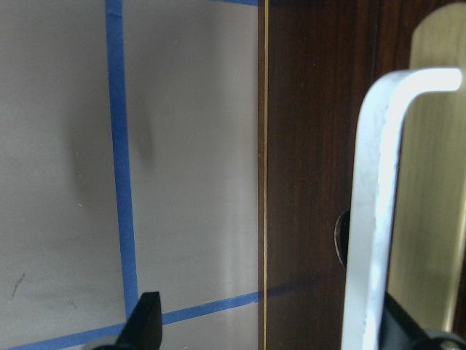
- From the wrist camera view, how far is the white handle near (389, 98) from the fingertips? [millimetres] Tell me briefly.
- Measured at the fingertips, my distance to the white handle near (389, 98) is 105 millimetres.
